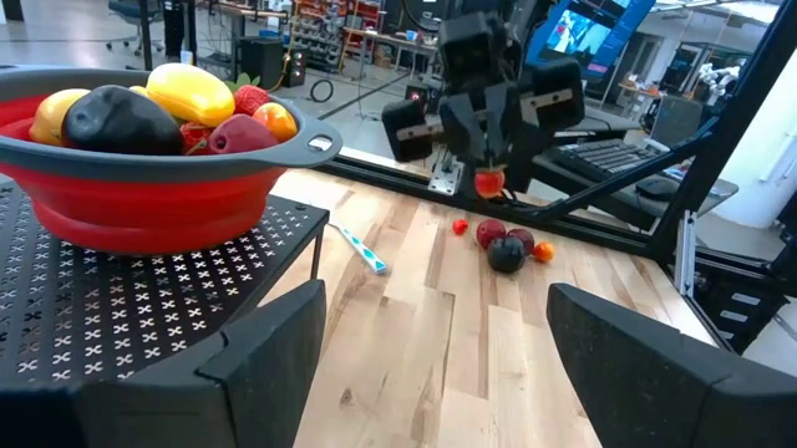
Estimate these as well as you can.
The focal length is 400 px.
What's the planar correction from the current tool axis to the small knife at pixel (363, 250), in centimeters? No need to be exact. left 5 cm / down 12 cm
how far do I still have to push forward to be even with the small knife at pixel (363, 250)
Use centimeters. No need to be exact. around 31 cm
